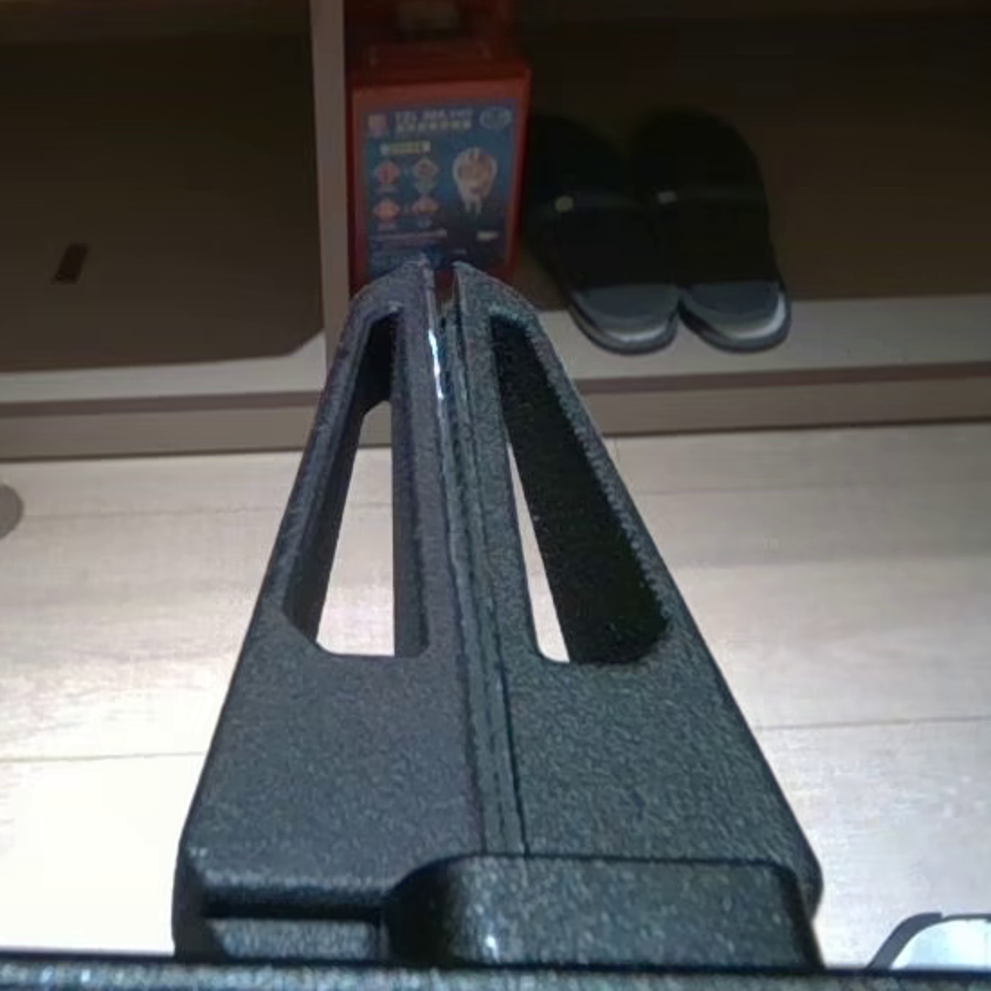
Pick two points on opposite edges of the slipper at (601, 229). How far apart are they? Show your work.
Actual size ≈ 9.9 cm
Edge pixels: (540, 258), (645, 210)
Size in pixels = √((645 − 540)² + (258 − 210)²) = 115 px
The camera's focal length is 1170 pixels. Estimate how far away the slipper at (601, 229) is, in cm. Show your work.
Distance from the camera = focal length × actual size / size in pixels = 1170 × 9.9 / 115 = 100.7 cm
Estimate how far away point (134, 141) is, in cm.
110.6
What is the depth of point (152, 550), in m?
0.884
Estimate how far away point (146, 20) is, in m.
1.200
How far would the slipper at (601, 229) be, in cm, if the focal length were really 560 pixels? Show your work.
Distance from the camera = focal length × actual size / size in pixels = 560 × 9.9 / 115 = 48.2 cm
